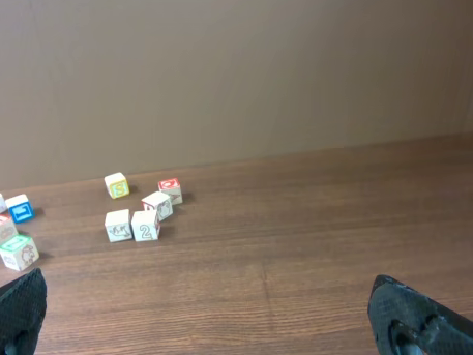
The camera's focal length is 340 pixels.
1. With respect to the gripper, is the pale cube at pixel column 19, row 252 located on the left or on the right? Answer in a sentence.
The pale cube at pixel column 19, row 252 lies to the gripper's left.
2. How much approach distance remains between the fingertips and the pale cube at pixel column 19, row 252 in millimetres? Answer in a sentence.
The remaining forward travel before the fingers are even with the pale cube at pixel column 19, row 252 is 255 millimeters.
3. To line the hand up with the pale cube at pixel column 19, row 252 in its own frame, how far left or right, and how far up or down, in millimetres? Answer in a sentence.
It's 232 millimeters to the left and 191 millimeters down in the gripper's frame.
